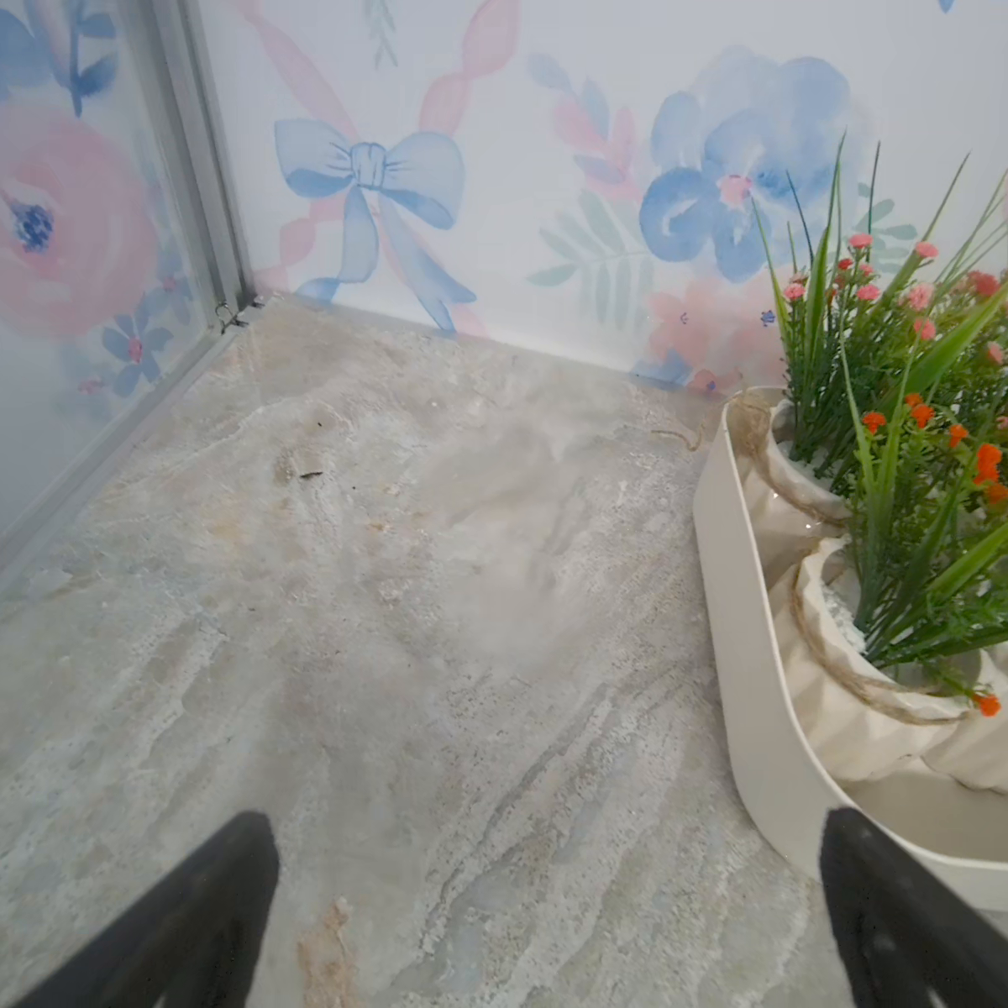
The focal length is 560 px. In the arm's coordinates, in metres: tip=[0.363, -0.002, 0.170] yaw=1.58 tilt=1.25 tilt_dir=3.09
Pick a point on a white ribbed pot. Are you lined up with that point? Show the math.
White ribbed pot: at (870, 722)
Where the gripper would land, going straight down: (482, 978)
Gap right in the picture ≈ 0.144 m
Gap up in the picture ≈ 0.070 m
Picture right, in the arm's axes = (cos(yaw), sin(yaw)) = (cos(1.58), sin(1.58)) = (-0.009, 1.000)
Picture up, in the arm's axes = (-sin(yaw), cos(yaw)) = (-1.000, -0.009)
Move = gap right × picture right + gap up × picture up = 0.144 × (-0.009, 1.000) + 0.070 × (-1.000, -0.009) = (-0.071, 0.143) m
Target = tip + move = (0.363, -0.002) + (-0.071, 0.143) = (0.292, 0.141) m
Distance to move = √((-0.071)² + 0.143²) = 0.160 m
Lined up (within 0.02 m)? 0.160 ≥ 0.02, so no
